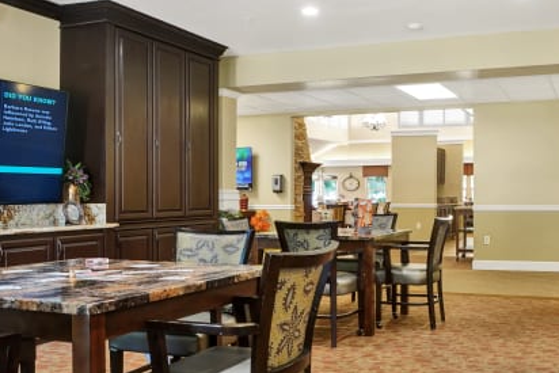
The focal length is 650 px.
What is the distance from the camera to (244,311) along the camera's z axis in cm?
298

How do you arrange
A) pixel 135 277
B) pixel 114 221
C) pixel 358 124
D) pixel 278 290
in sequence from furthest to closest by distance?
pixel 358 124
pixel 114 221
pixel 135 277
pixel 278 290

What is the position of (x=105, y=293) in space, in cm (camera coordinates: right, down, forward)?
(-55, 35, 212)

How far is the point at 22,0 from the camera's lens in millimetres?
5815

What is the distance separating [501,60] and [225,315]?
163 inches

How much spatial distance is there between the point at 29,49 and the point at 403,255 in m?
3.81

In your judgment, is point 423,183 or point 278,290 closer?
point 278,290

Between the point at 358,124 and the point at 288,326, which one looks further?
the point at 358,124

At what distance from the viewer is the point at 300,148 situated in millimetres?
12635

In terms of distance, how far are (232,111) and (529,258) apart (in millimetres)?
5118

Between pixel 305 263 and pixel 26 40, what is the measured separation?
4577mm

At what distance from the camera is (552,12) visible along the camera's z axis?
229 inches

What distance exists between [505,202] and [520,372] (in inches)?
246

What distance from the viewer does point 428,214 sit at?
12.6 metres

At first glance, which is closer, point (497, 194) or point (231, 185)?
point (231, 185)

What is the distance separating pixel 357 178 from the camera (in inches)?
798

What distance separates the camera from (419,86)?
8618 mm

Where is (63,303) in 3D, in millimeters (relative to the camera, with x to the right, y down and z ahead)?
(-620, 344, 1942)

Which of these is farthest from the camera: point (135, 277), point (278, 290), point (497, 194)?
point (497, 194)

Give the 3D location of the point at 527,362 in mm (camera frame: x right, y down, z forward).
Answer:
(1710, 1218, 4273)

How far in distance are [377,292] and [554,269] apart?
4988mm

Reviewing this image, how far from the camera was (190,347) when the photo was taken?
3.00 meters

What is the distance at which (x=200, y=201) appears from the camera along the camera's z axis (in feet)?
23.6
